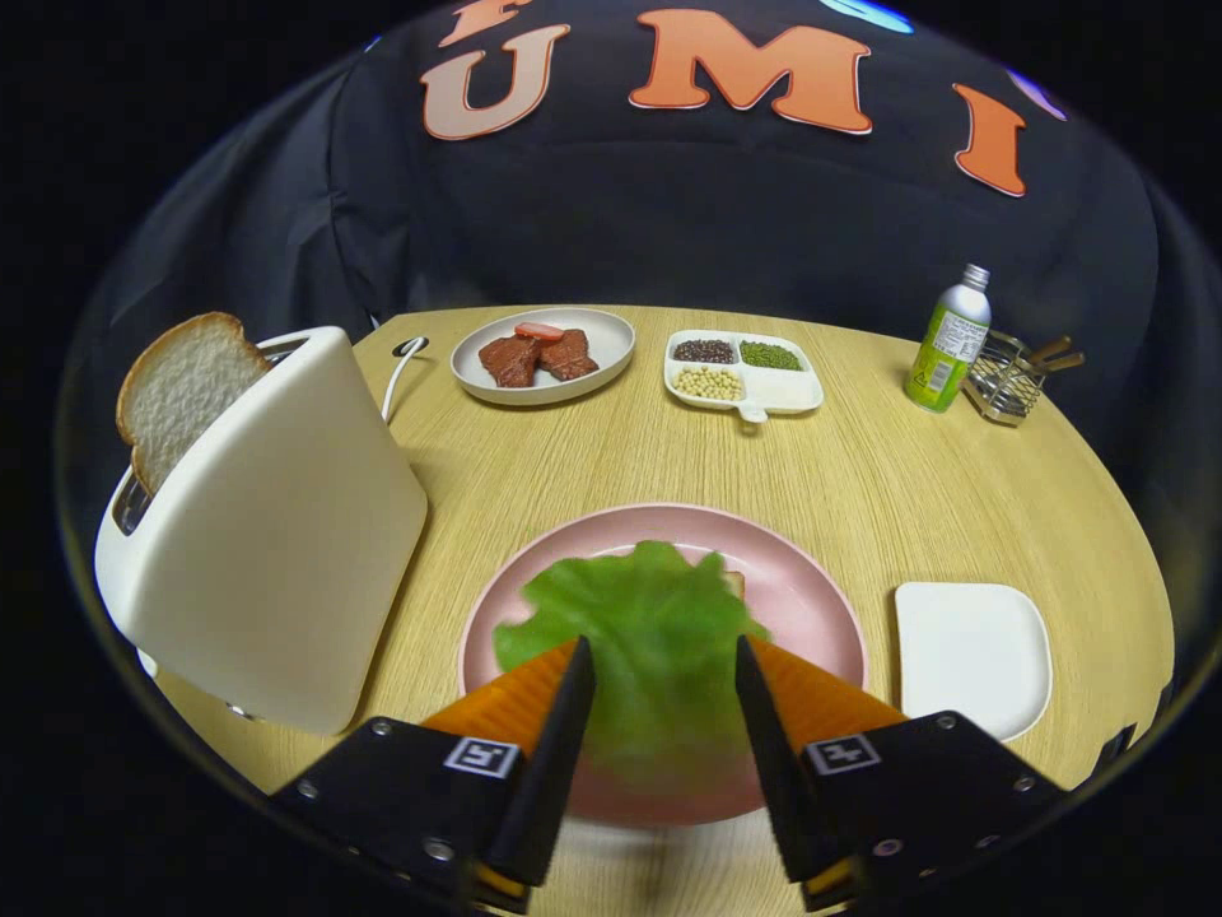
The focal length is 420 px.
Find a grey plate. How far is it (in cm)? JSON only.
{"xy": [603, 344], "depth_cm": 46.0}
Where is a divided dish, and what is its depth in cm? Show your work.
Position in the image: (788, 389)
Endpoints: (663, 369), (821, 385)
Span in the image = √((821 - 663)² + (385 - 369)²) = 159 px
Actual span ≈ 16.4 cm
Distance = focal length × actual span / span in the image = 420 × 16.4 / 159 = 43.3 cm
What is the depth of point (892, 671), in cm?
18.8
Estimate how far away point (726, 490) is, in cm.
30.7
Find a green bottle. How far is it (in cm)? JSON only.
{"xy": [950, 341], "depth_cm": 33.8}
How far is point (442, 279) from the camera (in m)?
0.689
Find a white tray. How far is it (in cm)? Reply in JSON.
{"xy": [970, 650], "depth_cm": 18.7}
